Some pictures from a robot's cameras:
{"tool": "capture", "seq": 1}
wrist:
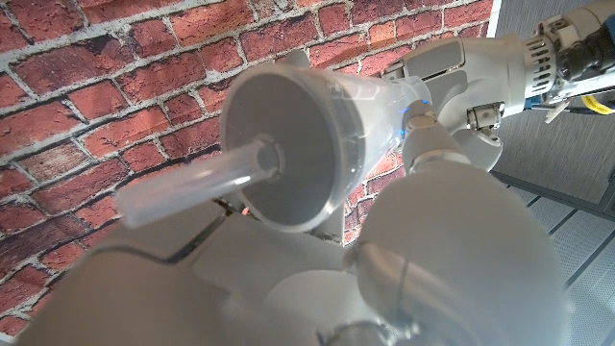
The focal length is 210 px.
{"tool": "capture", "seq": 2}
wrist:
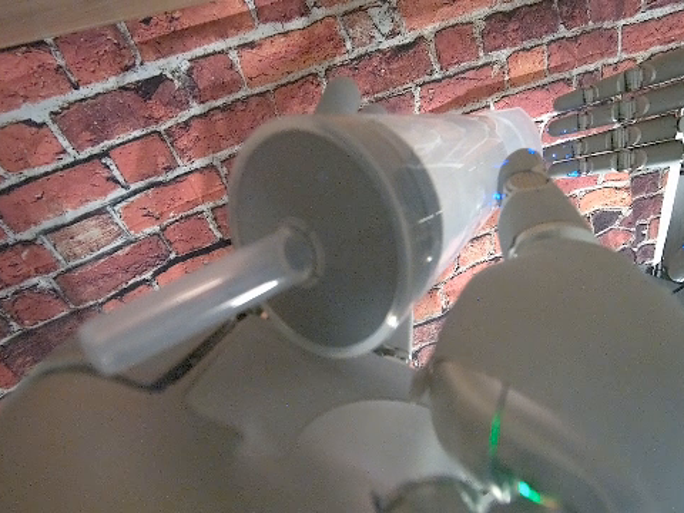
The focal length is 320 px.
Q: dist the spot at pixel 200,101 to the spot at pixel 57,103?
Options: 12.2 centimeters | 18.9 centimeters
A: 18.9 centimeters
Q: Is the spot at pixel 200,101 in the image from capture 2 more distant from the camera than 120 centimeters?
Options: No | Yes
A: No
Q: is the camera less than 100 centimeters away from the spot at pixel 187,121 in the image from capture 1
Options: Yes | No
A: Yes
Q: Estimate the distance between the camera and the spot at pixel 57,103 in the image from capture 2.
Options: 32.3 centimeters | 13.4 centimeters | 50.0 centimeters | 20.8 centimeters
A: 50.0 centimeters
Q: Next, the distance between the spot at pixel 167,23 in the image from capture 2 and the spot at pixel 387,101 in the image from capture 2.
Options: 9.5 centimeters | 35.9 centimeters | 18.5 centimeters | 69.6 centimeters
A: 35.9 centimeters
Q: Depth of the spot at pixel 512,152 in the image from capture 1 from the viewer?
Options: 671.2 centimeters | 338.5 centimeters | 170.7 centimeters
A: 170.7 centimeters
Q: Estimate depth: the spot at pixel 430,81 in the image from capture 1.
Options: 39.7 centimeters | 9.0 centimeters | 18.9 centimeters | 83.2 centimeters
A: 18.9 centimeters
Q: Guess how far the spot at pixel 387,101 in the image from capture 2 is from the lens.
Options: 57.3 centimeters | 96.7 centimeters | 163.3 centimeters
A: 57.3 centimeters
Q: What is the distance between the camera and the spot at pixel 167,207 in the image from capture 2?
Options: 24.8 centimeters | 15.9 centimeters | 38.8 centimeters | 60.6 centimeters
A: 60.6 centimeters
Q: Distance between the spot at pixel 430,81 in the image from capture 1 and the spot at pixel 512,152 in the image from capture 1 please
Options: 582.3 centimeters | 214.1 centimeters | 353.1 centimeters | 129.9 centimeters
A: 214.1 centimeters
